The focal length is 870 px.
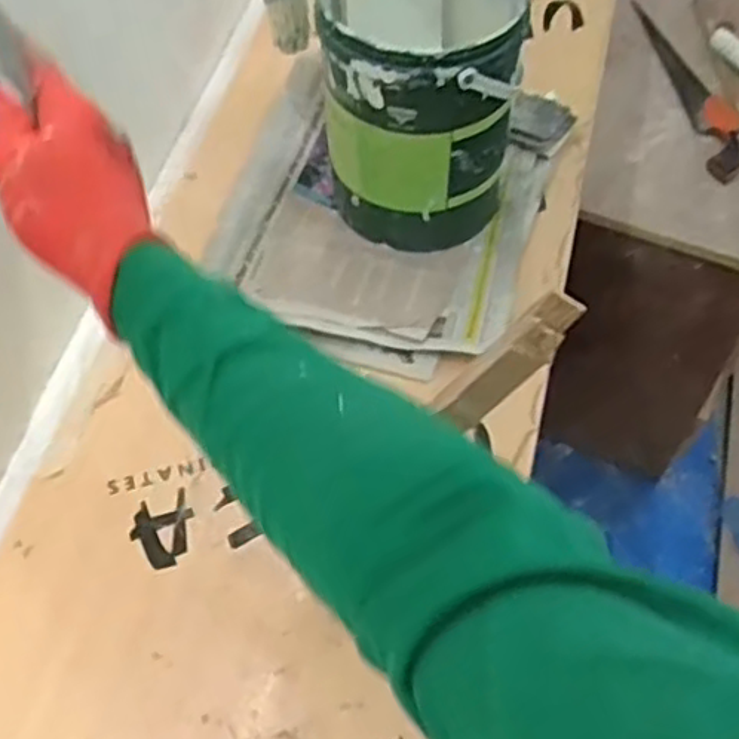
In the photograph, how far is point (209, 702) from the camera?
0.609m

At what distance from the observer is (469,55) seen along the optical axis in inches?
26.26

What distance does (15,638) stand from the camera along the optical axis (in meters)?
0.638

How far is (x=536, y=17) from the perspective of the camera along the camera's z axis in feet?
3.464

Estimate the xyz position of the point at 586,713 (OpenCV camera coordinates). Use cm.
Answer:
(6.4, 10.1, 24.5)

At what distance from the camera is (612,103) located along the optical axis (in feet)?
4.337

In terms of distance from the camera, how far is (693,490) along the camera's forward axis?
1707 mm

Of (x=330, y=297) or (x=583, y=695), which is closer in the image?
(x=583, y=695)

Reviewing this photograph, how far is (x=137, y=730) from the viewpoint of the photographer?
1.964ft

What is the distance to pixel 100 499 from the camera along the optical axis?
706mm

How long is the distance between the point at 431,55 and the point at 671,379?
94.3 centimetres

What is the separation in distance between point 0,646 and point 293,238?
1.444 ft

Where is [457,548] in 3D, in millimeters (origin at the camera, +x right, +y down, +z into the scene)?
(35, 71, 338)

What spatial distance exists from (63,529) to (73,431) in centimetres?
8.6

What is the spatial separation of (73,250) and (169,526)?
299 mm

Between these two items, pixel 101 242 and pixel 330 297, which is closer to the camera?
pixel 101 242

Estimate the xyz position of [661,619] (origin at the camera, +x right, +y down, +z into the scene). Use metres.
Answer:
(0.096, 0.082, 0.277)

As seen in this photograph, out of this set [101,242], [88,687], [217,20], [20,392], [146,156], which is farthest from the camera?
[217,20]

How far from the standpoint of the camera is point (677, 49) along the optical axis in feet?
4.568

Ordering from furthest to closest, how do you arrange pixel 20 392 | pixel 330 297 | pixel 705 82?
pixel 705 82 > pixel 330 297 > pixel 20 392

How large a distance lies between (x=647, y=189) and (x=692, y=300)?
0.575 ft

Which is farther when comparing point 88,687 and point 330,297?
point 330,297

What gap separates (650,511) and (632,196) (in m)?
0.695
